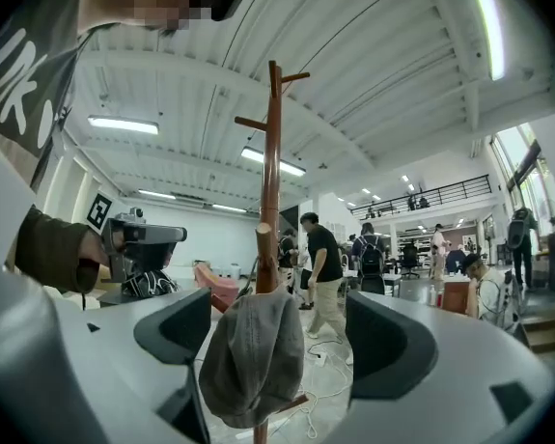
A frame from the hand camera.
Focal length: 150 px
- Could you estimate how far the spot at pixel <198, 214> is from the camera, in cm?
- Roughly 480.4 centimeters.
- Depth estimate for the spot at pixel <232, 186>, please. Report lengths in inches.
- Depth: 156.9 inches.
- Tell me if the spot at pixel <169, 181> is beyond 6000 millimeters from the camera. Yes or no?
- no
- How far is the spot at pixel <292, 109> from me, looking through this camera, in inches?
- Around 57.6 inches.
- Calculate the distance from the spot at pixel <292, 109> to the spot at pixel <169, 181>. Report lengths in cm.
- approx 399.7 centimeters
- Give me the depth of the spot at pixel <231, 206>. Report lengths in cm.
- 471.1 centimeters from the camera.
